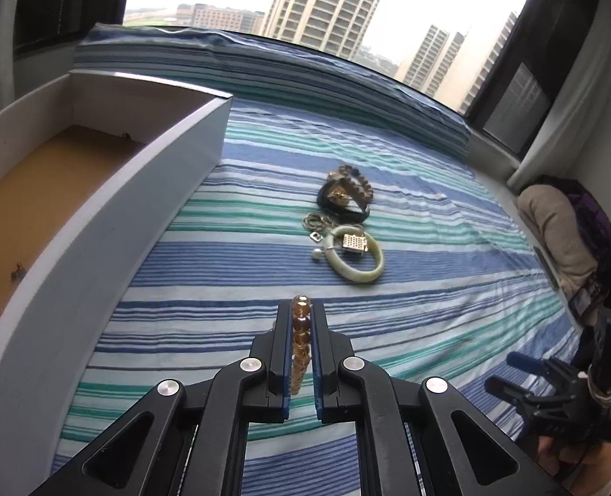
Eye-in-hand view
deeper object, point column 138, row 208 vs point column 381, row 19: point column 381, row 19
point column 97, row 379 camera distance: 140 mm
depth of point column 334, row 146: 499 mm
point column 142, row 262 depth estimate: 216 mm
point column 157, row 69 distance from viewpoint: 420 mm
